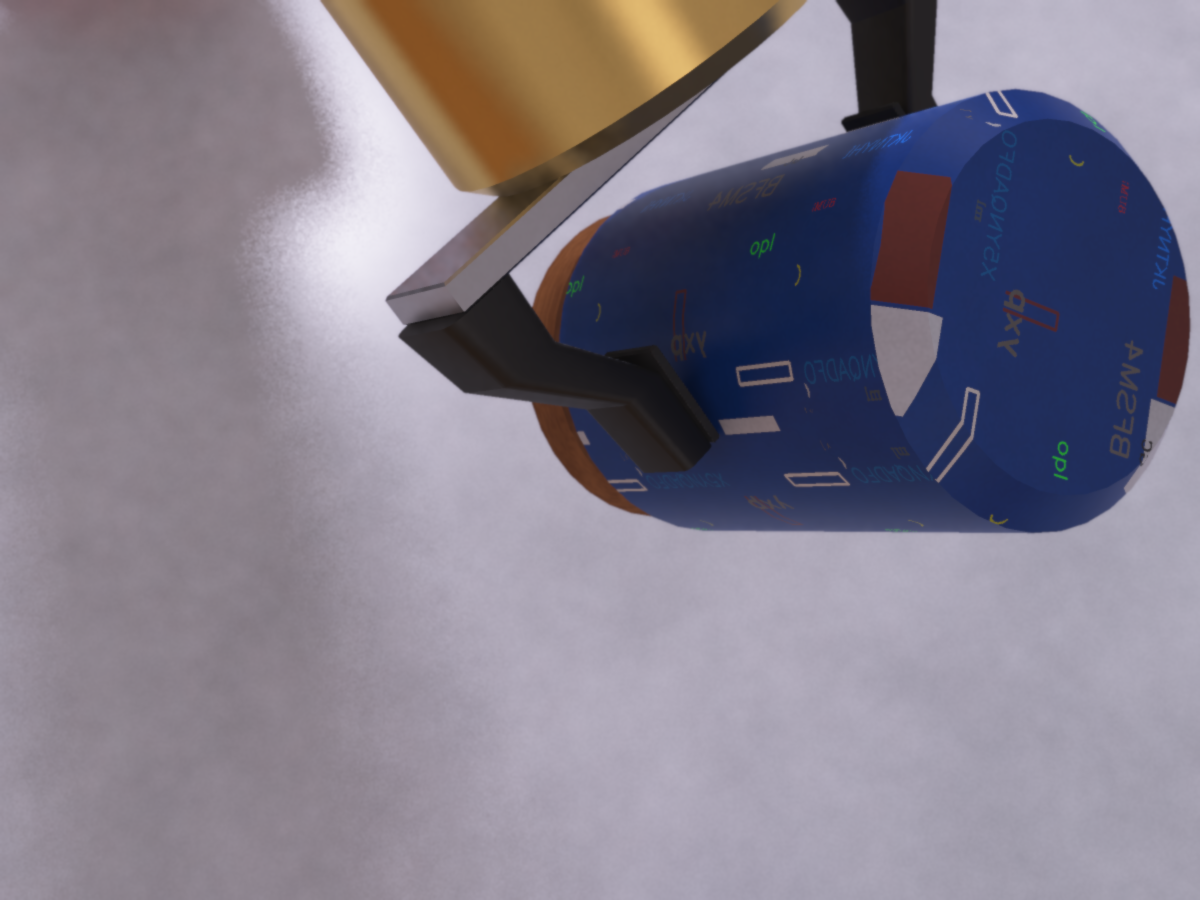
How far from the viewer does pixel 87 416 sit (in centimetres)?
54.6

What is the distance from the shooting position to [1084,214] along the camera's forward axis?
279 mm

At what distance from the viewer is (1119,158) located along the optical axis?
284 millimetres

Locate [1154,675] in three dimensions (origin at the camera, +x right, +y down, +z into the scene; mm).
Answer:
(160, 65, 500)

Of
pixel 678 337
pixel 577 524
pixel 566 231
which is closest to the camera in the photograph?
pixel 678 337

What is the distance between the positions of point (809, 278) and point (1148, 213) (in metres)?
0.060

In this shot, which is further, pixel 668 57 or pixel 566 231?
pixel 566 231

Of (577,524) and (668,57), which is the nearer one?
(668,57)

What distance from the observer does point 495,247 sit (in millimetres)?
274

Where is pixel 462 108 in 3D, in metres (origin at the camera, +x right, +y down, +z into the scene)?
(-0.022, -0.054, 0.277)

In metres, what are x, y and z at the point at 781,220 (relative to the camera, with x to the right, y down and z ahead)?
(0.030, -0.038, 0.286)

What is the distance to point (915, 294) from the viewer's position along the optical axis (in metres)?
0.260

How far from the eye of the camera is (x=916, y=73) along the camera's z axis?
328 millimetres

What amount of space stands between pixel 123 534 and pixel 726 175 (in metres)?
0.276

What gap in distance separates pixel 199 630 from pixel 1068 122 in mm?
318

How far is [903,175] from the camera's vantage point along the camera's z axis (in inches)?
10.44

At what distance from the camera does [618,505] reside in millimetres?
362

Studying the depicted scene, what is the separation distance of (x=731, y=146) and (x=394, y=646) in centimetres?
21.6

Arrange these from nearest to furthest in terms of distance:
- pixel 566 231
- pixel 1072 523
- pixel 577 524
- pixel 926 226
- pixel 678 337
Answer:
pixel 926 226, pixel 1072 523, pixel 678 337, pixel 577 524, pixel 566 231

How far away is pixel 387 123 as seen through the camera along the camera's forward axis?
607 millimetres

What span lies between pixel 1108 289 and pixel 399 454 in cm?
29.6

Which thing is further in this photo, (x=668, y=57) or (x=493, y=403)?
(x=493, y=403)

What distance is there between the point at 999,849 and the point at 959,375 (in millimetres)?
249
